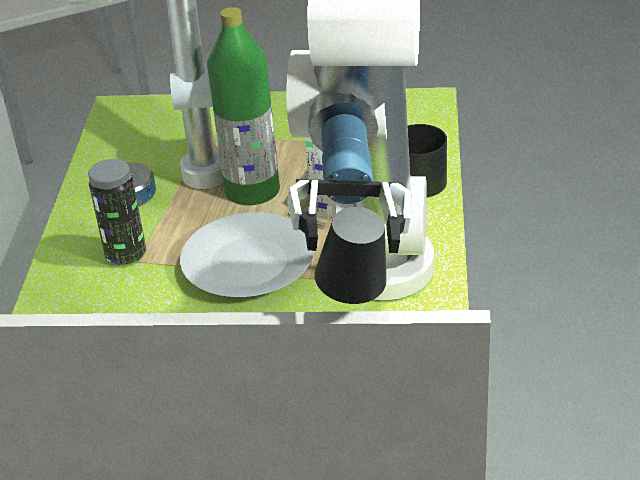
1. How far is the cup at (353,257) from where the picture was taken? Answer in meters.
1.25 m
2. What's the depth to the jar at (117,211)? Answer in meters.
1.71 m
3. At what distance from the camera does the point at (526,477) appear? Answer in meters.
2.48 m
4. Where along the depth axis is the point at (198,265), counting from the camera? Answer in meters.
1.75 m
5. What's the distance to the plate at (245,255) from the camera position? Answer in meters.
1.77 m
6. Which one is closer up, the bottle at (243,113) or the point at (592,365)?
the bottle at (243,113)
